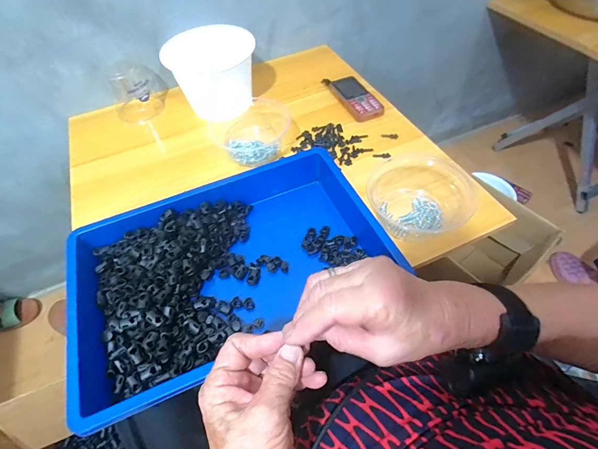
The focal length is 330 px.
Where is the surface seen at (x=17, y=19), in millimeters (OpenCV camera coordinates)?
(-467, -341, 545)

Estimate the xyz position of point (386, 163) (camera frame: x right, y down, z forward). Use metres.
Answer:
(0.145, -0.102, 0.552)

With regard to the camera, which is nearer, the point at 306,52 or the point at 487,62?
the point at 306,52

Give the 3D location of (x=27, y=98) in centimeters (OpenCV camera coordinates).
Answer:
(-52.1, -24.2, 62.9)

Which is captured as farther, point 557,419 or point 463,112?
point 463,112

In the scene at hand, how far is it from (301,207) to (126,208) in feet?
0.952

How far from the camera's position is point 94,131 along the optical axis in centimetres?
65.3

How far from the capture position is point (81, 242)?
1.395 ft

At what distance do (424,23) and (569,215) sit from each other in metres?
0.779

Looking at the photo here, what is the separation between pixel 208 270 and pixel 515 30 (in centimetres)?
114.8

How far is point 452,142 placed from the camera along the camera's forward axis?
1349 millimetres

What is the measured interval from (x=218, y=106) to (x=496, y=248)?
0.852m

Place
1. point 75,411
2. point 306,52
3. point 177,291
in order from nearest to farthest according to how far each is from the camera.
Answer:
point 75,411
point 177,291
point 306,52

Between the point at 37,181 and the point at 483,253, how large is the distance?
3.920 ft

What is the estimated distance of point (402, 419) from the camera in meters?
0.278

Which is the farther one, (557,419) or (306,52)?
(306,52)

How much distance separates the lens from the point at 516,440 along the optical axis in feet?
0.743

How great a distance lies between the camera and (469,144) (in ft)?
4.383

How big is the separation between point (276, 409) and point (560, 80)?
1270 mm

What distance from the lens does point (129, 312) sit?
381 mm

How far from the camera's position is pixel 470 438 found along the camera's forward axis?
0.237 m

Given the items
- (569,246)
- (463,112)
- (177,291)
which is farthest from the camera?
(463,112)

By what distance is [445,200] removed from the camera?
1.613 ft
